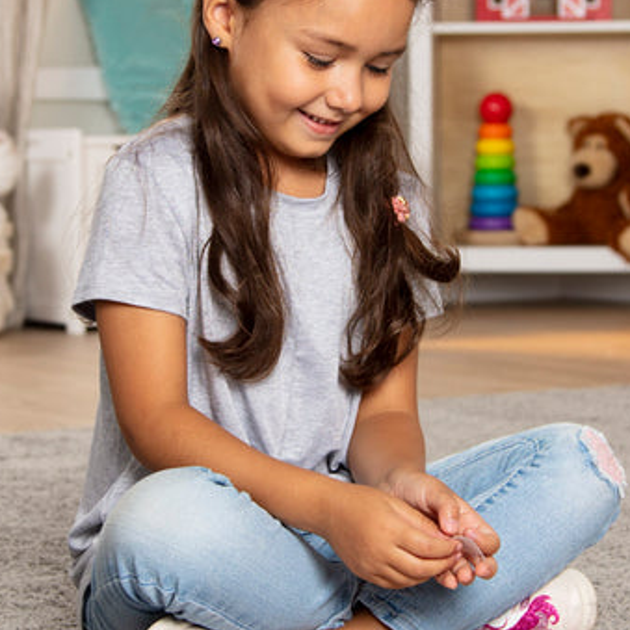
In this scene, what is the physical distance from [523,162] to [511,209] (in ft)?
0.67

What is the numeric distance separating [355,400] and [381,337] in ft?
0.21

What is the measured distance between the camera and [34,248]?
407cm

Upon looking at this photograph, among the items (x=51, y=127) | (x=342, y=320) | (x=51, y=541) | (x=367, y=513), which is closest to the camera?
(x=367, y=513)

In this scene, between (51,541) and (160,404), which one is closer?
(160,404)

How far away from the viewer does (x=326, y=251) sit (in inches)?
51.9

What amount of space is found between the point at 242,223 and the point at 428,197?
0.22 metres

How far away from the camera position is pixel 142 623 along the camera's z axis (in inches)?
47.4

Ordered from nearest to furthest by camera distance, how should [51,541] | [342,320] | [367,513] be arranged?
[367,513] → [342,320] → [51,541]

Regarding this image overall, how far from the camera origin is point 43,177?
404 cm

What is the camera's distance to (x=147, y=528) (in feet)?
3.75

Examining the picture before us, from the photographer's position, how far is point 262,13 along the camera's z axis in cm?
124

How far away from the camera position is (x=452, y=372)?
3.10m

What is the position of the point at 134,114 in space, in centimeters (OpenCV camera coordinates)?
(-42, -46, 417)

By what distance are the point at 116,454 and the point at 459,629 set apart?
0.91 feet

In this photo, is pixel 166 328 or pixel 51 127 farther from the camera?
pixel 51 127

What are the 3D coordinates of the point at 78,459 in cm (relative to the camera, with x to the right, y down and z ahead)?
(-29, 18, 219)

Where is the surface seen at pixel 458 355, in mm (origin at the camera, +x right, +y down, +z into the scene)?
(267, 76, 3390)

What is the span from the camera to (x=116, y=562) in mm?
1158

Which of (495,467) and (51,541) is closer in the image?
(495,467)

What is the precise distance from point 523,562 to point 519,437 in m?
0.12

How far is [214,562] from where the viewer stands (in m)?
1.14

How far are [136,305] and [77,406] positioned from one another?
1.52m
